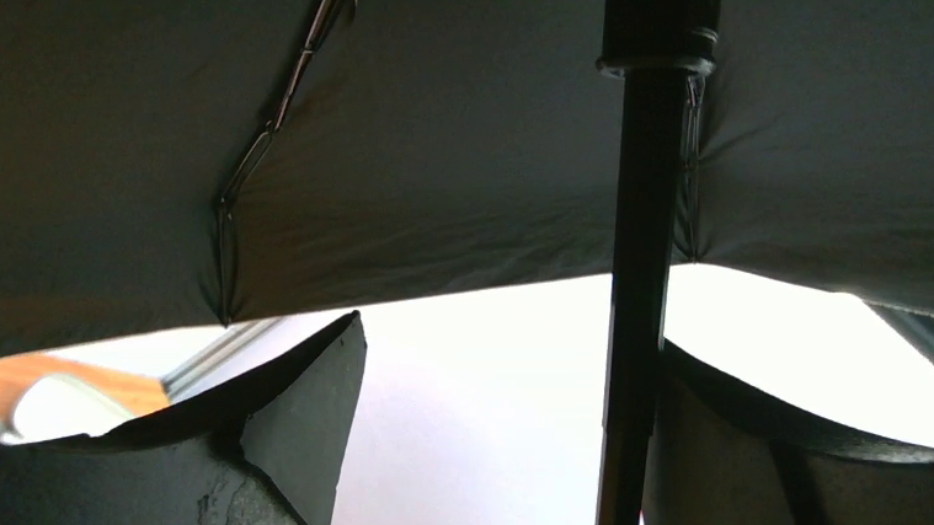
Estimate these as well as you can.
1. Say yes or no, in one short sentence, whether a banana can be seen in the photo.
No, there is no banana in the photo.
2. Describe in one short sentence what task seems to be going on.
The gripper seems to be handling an open black umbrella.
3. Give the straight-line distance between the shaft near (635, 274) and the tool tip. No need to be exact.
6 centimetres.
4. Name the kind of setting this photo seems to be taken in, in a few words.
A bright indoor room
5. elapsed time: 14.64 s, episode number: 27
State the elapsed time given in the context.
14.64 s
